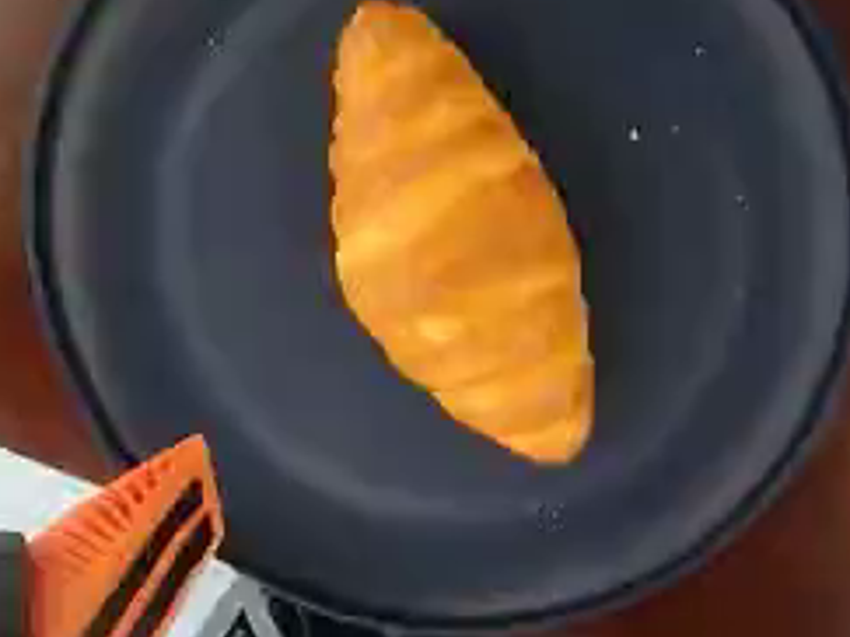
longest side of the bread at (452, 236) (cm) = 11.7
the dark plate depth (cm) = 24.3
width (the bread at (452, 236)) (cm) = 6.2
